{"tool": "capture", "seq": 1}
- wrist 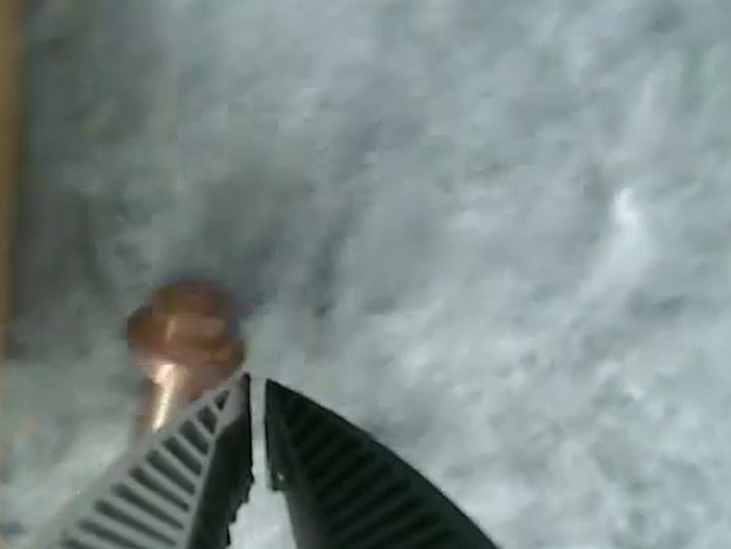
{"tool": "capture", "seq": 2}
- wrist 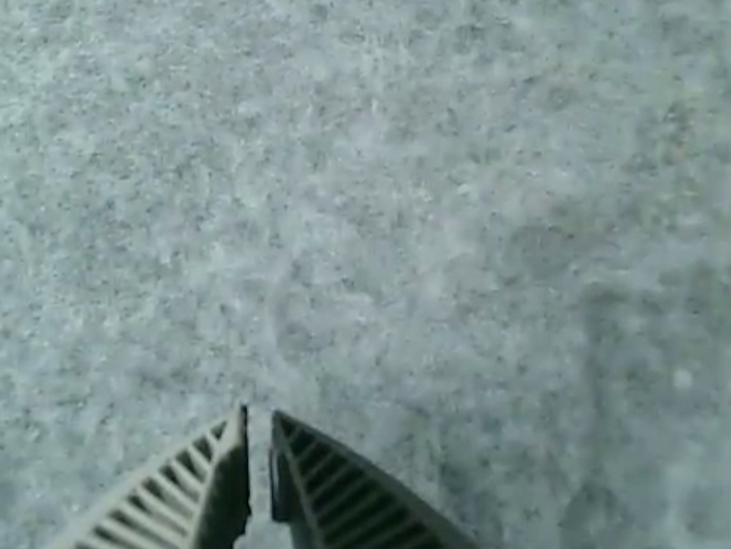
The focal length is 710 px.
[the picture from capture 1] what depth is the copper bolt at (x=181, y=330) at 113 millimetres
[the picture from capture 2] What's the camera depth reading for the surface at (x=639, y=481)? 160 millimetres
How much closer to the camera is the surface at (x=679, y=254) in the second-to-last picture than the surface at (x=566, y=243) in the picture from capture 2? 69 millimetres
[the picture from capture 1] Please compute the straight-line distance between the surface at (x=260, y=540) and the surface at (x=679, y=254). 91 millimetres
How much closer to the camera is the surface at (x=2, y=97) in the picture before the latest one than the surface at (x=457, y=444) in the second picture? 60 millimetres
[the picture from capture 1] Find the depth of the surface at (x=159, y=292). 116 millimetres
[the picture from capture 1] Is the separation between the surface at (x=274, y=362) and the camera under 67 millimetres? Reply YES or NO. NO
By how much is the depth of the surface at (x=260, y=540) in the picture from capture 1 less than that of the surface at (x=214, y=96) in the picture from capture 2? 67 millimetres
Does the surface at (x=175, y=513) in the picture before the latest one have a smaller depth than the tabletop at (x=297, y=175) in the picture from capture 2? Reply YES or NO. YES
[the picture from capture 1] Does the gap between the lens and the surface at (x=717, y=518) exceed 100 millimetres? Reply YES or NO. YES
